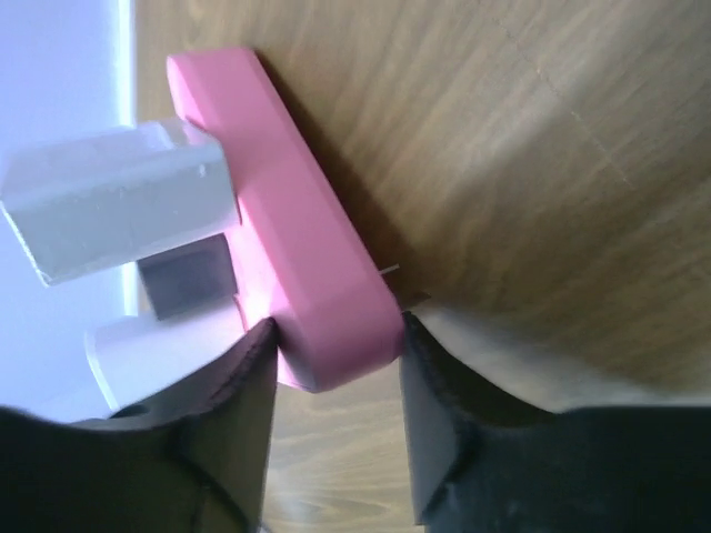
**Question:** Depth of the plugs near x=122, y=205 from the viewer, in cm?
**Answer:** 11.5cm

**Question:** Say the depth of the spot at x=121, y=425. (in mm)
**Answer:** 63mm

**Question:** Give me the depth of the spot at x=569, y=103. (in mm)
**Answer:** 96mm

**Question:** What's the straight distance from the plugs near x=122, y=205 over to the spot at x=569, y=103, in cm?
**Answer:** 11.2cm

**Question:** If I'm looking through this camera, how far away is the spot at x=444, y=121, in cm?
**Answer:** 12.1cm

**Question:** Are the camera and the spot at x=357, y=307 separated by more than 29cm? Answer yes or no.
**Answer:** no

